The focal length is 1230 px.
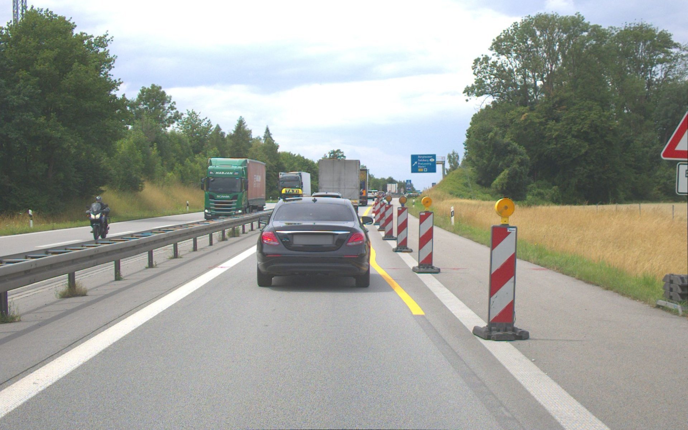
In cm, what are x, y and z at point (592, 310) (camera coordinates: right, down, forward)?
(334, 132, 1637)

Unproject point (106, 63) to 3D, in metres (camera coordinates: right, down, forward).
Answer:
(-14.87, -9.24, 77.68)

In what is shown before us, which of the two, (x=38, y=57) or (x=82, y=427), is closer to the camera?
(x=82, y=427)

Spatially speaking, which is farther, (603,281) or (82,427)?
(603,281)

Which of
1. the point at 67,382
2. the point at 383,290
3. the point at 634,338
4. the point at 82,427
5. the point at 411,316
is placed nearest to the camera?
the point at 82,427

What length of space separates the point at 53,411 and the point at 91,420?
17.1 inches

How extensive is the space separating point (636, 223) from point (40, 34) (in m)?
44.0

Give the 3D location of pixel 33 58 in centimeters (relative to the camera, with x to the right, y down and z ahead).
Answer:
(-1982, -973, 7884)

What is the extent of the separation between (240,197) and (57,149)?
12.4 meters

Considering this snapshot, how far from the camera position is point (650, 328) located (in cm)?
1428

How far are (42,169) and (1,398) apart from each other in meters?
70.5

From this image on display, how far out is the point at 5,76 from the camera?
75.2 meters

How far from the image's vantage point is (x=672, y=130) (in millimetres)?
15483

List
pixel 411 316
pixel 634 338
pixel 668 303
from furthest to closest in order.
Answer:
pixel 668 303
pixel 411 316
pixel 634 338

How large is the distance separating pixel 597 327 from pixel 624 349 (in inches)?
83.2

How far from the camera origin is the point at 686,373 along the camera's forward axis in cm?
1067

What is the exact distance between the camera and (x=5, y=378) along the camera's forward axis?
33.2ft

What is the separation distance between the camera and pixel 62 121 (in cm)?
7699

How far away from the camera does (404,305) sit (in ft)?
55.9

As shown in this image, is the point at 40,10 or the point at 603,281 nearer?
the point at 603,281

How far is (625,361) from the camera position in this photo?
37.6ft

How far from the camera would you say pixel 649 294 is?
704 inches

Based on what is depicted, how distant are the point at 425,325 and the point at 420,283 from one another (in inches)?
264
